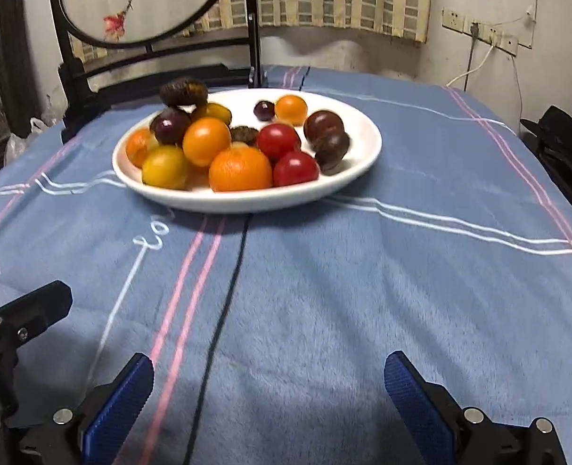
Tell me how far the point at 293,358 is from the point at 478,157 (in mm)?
338

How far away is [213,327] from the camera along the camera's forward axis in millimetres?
147

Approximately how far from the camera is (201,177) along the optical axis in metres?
0.235

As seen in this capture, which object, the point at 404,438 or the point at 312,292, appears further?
the point at 312,292

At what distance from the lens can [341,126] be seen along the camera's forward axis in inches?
10.18

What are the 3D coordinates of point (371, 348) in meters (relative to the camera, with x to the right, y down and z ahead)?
(0.045, 0.059, 0.138)

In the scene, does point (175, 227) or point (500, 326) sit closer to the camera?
point (500, 326)

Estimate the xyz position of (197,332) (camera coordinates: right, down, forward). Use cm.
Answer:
(-4.8, 5.4, 14.5)

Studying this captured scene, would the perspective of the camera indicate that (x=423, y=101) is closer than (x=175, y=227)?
No

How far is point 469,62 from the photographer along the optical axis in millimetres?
804

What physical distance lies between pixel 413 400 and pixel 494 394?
0.280 ft

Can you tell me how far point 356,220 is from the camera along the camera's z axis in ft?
0.693

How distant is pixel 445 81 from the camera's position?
890 mm

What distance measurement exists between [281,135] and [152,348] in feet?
0.526

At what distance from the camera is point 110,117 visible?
1.354 ft

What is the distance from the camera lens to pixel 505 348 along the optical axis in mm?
130

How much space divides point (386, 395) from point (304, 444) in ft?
0.152

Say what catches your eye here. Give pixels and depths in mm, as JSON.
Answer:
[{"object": "dark cherry", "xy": [264, 110], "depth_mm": 325}, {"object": "yellow fruit", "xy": [166, 166], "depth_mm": 198}, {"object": "white plate", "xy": [355, 167], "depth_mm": 200}, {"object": "dark spiky fruit", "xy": [183, 91], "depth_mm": 211}]
